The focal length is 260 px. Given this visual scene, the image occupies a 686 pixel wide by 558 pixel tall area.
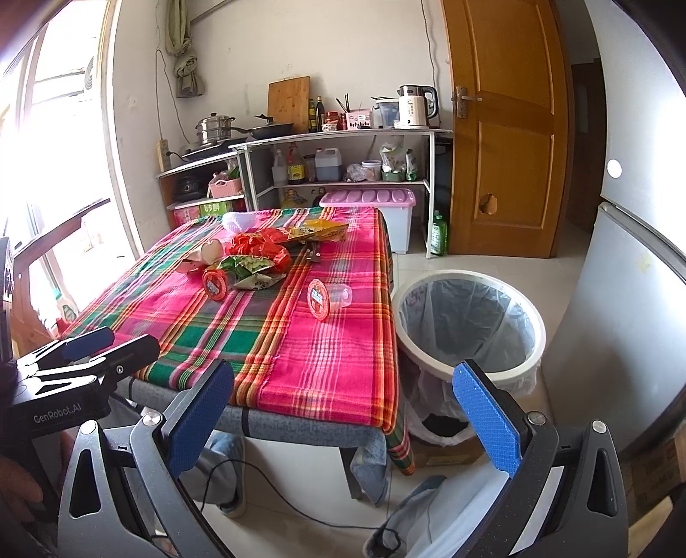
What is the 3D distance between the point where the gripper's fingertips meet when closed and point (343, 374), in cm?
11.2

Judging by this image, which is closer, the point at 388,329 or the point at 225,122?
the point at 388,329

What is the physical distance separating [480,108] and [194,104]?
203.0cm

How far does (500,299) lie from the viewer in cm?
40.6

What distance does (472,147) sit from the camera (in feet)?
3.687

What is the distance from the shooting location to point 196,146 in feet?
4.472

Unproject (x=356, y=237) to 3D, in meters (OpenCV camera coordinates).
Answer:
(0.028, -0.098, 0.493)

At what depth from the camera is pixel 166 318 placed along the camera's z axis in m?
0.320

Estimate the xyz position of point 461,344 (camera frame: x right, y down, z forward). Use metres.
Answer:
(0.244, 0.111, 0.490)

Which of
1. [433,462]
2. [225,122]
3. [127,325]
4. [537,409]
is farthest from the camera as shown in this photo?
[225,122]

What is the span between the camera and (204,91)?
1414 millimetres

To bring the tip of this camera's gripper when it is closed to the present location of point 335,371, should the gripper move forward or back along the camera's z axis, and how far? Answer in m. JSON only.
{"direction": "forward", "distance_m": 0.109}

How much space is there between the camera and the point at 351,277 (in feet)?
1.228

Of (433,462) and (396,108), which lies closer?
(433,462)

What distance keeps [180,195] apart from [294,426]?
1.892 meters

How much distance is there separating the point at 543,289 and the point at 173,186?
2431 mm

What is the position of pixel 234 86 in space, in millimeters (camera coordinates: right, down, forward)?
(-793, -1492, 1404)

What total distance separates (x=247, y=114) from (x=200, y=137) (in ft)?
1.366

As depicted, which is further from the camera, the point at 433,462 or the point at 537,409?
the point at 537,409

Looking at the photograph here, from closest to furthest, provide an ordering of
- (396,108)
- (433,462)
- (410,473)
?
(410,473) → (433,462) → (396,108)

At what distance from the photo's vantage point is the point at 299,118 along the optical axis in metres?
1.435

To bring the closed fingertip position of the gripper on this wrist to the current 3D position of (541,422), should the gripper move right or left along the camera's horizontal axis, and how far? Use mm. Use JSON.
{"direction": "right", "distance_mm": 63}

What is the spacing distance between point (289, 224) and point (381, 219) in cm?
21.4

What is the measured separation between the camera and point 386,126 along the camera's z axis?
1.281 metres

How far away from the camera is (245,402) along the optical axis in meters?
0.205

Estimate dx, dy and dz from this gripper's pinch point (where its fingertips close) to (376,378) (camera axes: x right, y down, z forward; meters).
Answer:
(0.030, 0.044, 0.098)

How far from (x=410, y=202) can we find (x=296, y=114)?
37.34 inches
